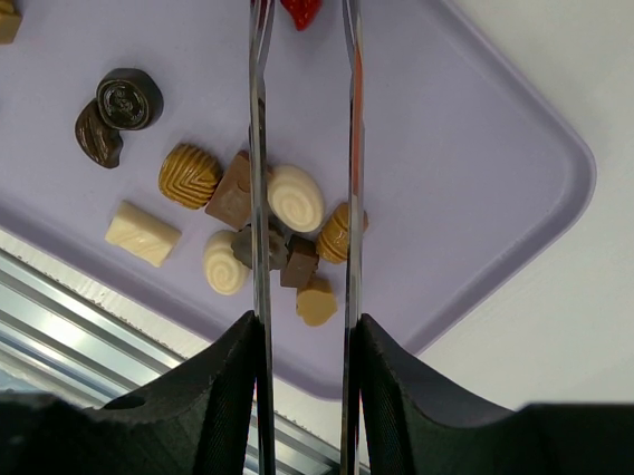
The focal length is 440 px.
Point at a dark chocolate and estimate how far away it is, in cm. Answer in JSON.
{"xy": [102, 142], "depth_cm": 20.9}
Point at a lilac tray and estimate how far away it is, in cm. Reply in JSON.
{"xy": [478, 175], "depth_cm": 23.2}
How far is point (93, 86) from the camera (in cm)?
20.5
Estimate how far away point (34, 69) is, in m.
0.201
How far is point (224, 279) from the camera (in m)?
0.247
